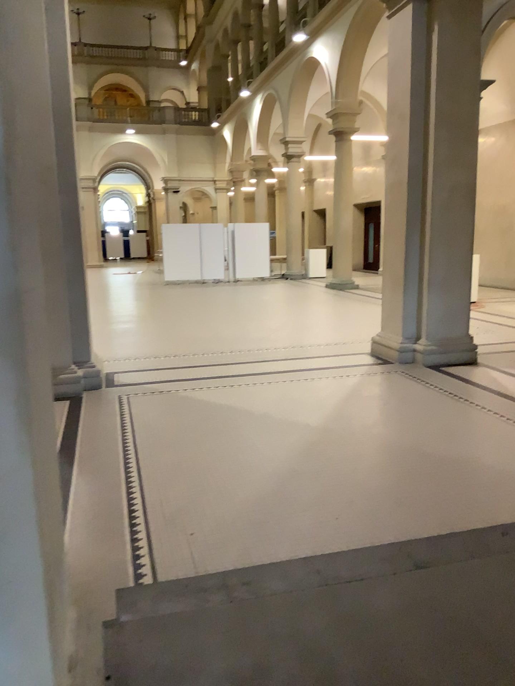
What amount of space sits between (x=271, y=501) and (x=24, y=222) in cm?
238

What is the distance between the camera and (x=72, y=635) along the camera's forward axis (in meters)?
1.77

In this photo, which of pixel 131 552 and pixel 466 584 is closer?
pixel 466 584

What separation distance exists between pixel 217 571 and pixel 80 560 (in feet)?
2.17

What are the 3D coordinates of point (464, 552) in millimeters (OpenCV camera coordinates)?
(990, 1034, 2709)

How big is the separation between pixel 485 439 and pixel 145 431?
8.44ft

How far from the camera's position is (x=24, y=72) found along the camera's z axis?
4.00 feet

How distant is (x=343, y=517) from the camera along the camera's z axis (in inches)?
119

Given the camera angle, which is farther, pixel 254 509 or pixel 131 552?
pixel 254 509

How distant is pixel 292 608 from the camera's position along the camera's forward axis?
232 centimetres

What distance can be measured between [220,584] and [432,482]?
157 centimetres

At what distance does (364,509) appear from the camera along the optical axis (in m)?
3.12

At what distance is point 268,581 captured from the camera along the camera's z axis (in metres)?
2.50

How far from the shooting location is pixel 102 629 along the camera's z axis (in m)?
2.22

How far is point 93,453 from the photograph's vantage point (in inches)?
158

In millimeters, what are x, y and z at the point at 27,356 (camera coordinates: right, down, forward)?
(-519, 47, 1284)

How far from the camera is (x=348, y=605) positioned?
2334mm

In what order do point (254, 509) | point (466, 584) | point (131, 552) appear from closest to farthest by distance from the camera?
point (466, 584), point (131, 552), point (254, 509)

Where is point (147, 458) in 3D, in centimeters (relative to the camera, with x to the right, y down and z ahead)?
(-74, 84, 388)

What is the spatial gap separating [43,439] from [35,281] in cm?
44

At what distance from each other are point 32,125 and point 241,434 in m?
3.34

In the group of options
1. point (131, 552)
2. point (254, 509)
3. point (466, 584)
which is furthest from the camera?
point (254, 509)
